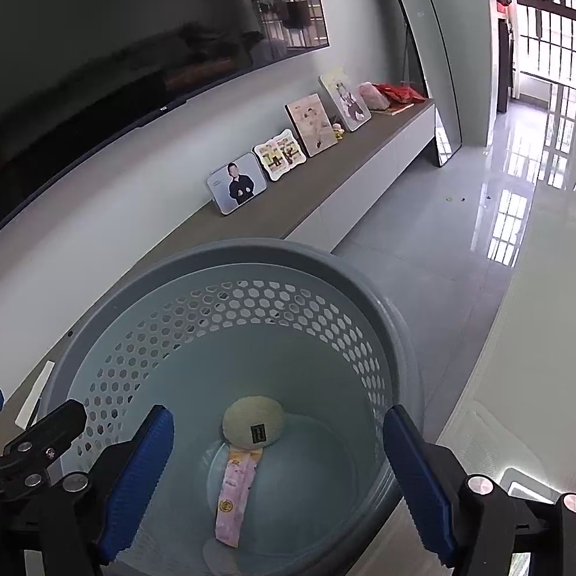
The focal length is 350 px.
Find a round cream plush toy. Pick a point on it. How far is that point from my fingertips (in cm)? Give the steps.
Where the fingertips would meet: pixel (280, 426), depth ~ 12.9 cm
Round cream plush toy: pixel (252, 423), depth ~ 40.9 cm
Forward = object depth - fingertip depth = 40.9 - 12.9 = 28.0 cm
Right of the fingertips ~ -3.1 cm
Down from the fingertips ~ 7.5 cm
Total distance = sqrt(forward**2 + right**2 + down**2) = sqrt(28.0**2 + (-3.1)**2 + 7.5**2) = 29.2 cm
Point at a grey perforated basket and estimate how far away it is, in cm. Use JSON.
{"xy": [226, 322], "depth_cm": 33.7}
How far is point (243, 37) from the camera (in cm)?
68.9
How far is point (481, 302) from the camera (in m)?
1.05
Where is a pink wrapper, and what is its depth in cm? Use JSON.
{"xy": [242, 462], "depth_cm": 40.5}
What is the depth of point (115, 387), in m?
0.29
